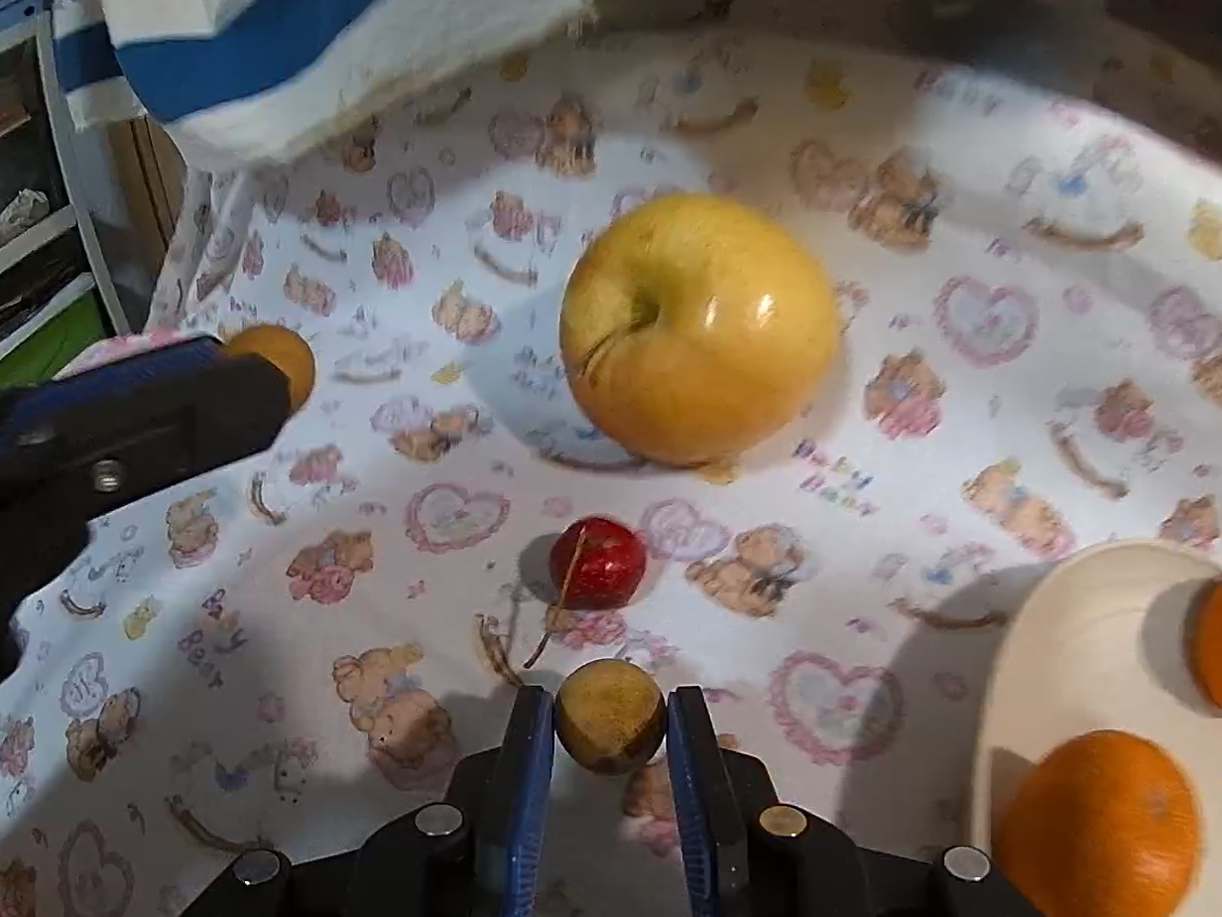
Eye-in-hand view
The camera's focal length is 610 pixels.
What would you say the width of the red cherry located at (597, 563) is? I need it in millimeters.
I'd put it at 27mm.
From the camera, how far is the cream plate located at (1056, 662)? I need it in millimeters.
Looks like 135mm.
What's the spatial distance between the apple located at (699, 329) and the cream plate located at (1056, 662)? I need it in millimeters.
Looks like 139mm.
